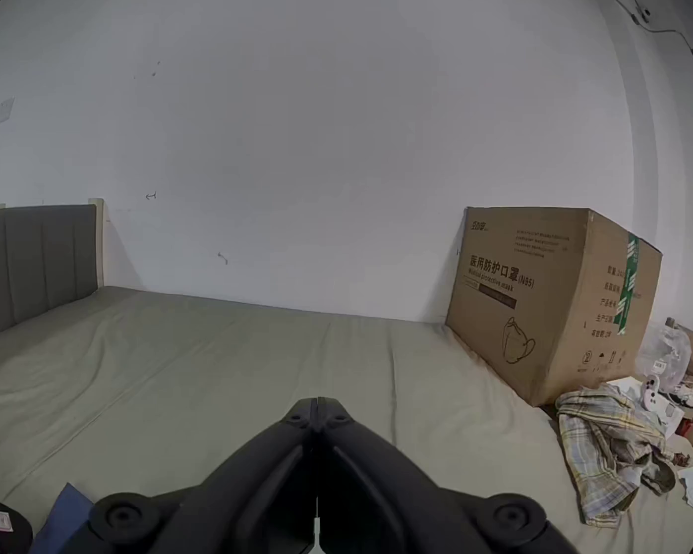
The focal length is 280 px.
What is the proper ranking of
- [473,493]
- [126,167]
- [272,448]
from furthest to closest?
[126,167]
[473,493]
[272,448]

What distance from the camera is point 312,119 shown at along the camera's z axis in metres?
0.93

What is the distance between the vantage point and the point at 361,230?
104.0 cm

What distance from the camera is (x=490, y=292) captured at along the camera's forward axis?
865mm

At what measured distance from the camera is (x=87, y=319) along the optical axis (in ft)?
1.96

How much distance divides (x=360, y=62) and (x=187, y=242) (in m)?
0.97

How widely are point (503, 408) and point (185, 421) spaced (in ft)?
2.19

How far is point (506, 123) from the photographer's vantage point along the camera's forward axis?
1.01 m

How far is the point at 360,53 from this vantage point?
0.88 m

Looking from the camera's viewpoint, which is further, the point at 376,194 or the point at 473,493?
the point at 376,194

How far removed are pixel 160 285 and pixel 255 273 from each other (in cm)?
41.4

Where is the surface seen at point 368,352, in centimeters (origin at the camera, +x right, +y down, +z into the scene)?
(6.4, 21.2, 77.3)

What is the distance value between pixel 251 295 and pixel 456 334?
816mm

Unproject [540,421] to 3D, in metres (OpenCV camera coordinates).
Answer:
(0.461, 0.326, 0.502)

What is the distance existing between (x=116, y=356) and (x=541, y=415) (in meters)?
1.02

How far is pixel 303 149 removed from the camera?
0.95 metres

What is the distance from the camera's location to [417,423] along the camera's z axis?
483 millimetres

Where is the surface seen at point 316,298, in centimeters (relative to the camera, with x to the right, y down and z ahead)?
(-11.4, 8.0, 106.8)

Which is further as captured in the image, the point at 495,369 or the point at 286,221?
the point at 286,221

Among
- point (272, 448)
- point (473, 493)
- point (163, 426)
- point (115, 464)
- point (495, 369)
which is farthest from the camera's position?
point (495, 369)

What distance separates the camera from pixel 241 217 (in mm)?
970

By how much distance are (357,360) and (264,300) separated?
492 millimetres

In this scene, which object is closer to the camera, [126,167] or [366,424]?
[366,424]
